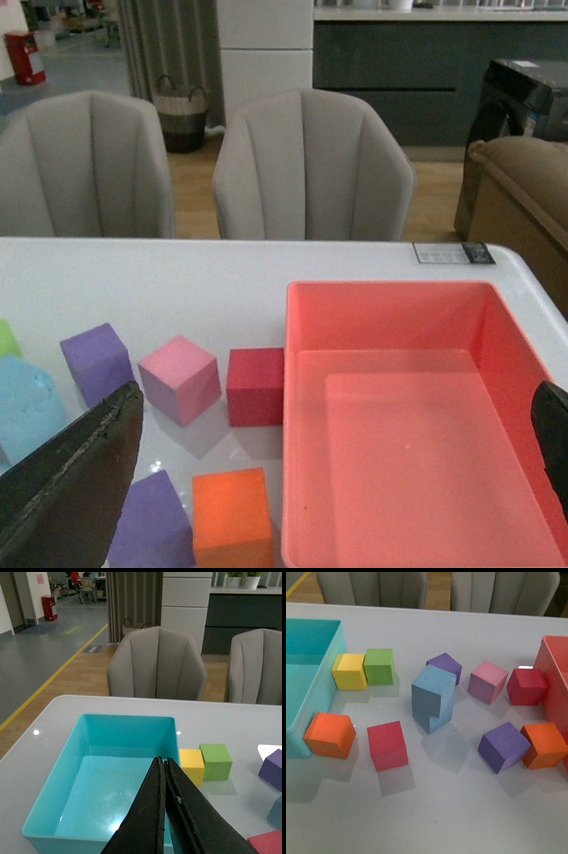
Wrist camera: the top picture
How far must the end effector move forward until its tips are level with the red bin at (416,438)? 28.6 centimeters
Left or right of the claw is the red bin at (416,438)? right
